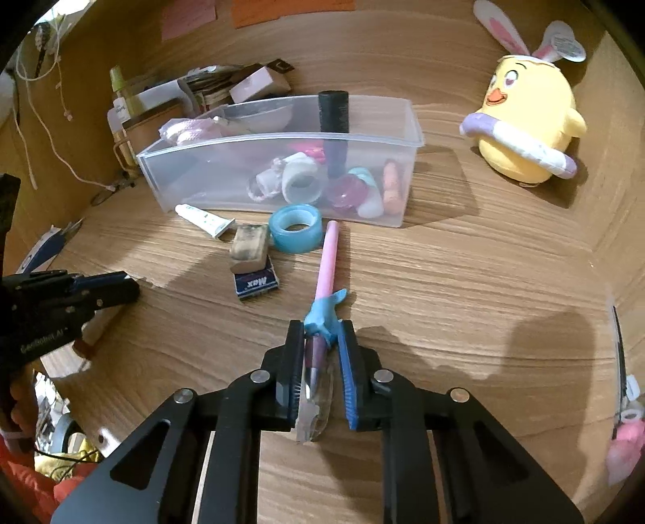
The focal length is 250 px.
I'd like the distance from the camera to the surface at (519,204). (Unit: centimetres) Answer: I'd estimate 20 centimetres.
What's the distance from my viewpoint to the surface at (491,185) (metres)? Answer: Roughly 0.23 metres.
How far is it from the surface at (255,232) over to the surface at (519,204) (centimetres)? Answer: The distance is about 27 centimetres.
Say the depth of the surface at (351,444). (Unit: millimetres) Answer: Roughly 93 millimetres from the viewpoint.
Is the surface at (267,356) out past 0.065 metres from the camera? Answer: Yes
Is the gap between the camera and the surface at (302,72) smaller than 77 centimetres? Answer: Yes
